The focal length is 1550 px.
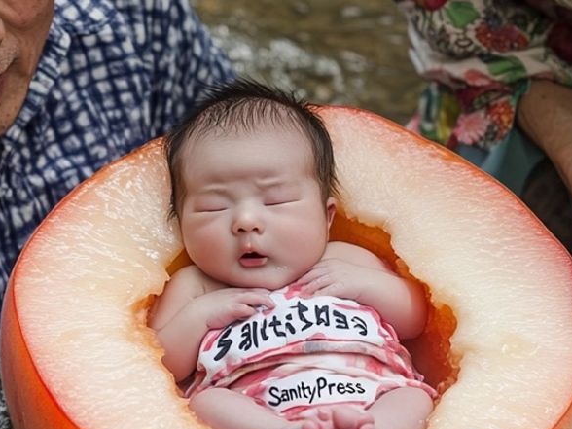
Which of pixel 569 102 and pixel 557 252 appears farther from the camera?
pixel 569 102

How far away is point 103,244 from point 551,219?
0.90 metres

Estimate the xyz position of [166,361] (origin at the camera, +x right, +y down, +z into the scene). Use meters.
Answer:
(-0.17, 0.21, 2.20)

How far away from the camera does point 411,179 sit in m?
2.33

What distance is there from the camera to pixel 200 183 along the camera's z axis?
7.31 ft

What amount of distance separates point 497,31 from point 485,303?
68 cm

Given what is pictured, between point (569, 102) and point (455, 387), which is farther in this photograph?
point (569, 102)

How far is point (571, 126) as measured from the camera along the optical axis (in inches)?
102

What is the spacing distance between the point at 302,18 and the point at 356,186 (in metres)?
1.85

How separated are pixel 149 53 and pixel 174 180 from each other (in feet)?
1.75

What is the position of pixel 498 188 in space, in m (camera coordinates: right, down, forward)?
(0.31, -0.04, 2.29)

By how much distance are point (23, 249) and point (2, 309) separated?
0.10 m

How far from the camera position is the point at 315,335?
6.90 feet

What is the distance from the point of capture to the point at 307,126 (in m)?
2.29

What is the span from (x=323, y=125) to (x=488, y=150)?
1.56ft

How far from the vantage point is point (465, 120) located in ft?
9.02

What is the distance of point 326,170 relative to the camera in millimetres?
2292

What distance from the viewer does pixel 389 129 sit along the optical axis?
239cm

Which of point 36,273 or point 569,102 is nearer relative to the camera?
point 36,273

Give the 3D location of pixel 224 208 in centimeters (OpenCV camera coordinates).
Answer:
(-9, -1, 223)

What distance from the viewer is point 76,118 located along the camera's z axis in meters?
2.63
